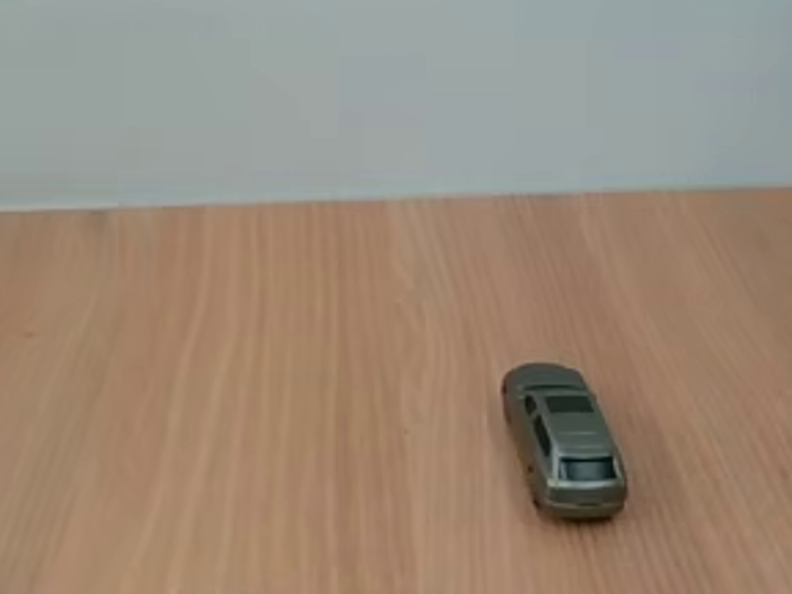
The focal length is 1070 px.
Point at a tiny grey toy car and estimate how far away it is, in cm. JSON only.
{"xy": [567, 449], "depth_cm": 30.8}
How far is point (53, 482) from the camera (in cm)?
33.4
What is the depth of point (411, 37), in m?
0.448
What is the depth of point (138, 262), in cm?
44.6
